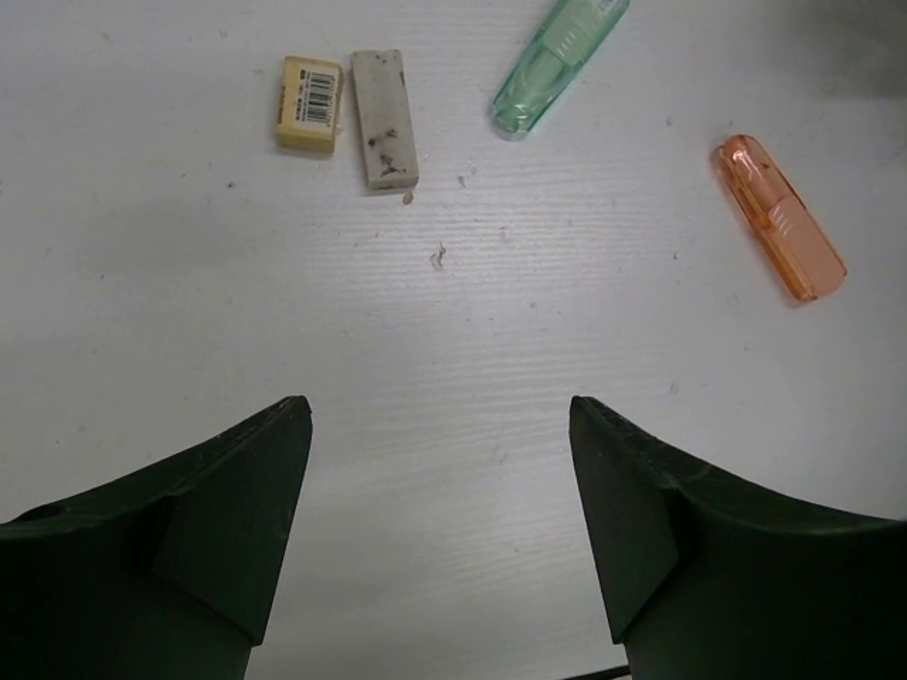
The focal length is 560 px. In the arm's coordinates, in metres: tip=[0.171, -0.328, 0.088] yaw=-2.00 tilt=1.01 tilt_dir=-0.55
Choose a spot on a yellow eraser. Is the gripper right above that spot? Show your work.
Yellow eraser: at (313, 84)
Spot straight below the gripper: (405, 407)
Gap right in the picture ≈ -0.038 m
Gap up in the picture ≈ 0.126 m
Picture right, in the arm's axes = (cos(yaw), sin(yaw)) = (cos(-2.00), sin(-2.00)) = (-0.416, -0.909)
Picture up, in the arm's axes = (-sin(yaw), cos(yaw)) = (0.909, -0.416)
Move = gap right * picture right + gap up * picture up = -0.038 * (-0.416, -0.909) + 0.126 * (0.909, -0.416) = (0.130, -0.018) m
New position = tip + move = (0.171, -0.328) + (0.130, -0.018) = (0.301, -0.346) m
Distance to move = sqrt(0.130^2 + (-0.018)^2) = 0.131 m
Lined up (within 0.02 m)? 0.131 >= 0.02, so no
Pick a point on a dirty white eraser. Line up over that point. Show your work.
Dirty white eraser: at (386, 121)
Spot straight below the gripper: (405, 407)
Gap right in the picture ≈ -0.010 m
Gap up in the picture ≈ 0.114 m
Picture right, in the arm's axes = (cos(yaw), sin(yaw)) = (cos(-2.00), sin(-2.00)) = (-0.416, -0.909)
Picture up, in the arm's axes = (-sin(yaw), cos(yaw)) = (0.909, -0.416)
Move = gap right * picture right + gap up * picture up = -0.010 * (-0.416, -0.909) + 0.114 * (0.909, -0.416) = (0.108, -0.038) m
New position = tip + move = (0.171, -0.328) + (0.108, -0.038) = (0.279, -0.366) m
Distance to move = sqrt(0.108^2 + (-0.038)^2) = 0.114 m
Lined up before the move (within 0.02 m)? 0.114 >= 0.02, so no
